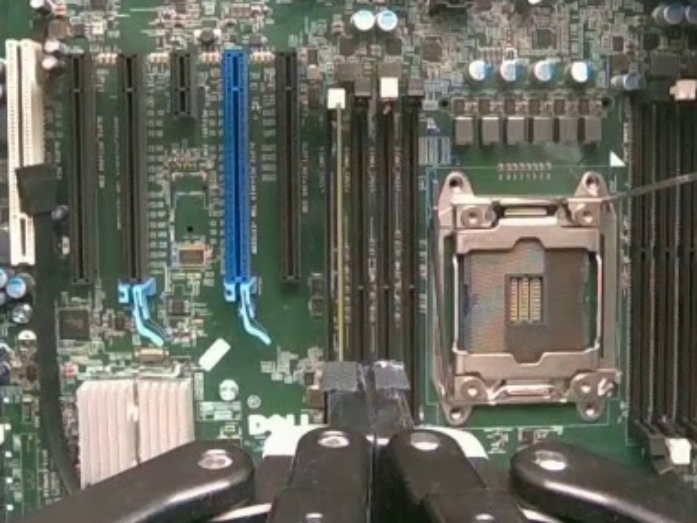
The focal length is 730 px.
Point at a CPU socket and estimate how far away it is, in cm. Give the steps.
Pixel: (525, 281)
Edges: (522, 196), (525, 401)
Span in the image = √((525 − 522)² + (401 − 196)²) = 205 px
True span ≈ 8.4 cm
Depth = focal length × true span ÷ span in the image = 730 × 8.4 ÷ 205 = 29.9 cm
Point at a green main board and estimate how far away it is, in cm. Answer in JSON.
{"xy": [292, 0], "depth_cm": 29.0}
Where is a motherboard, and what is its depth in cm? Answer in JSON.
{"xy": [332, 151], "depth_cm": 28.8}
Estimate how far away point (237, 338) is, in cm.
29.4
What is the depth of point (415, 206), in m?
0.289
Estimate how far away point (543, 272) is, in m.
0.294
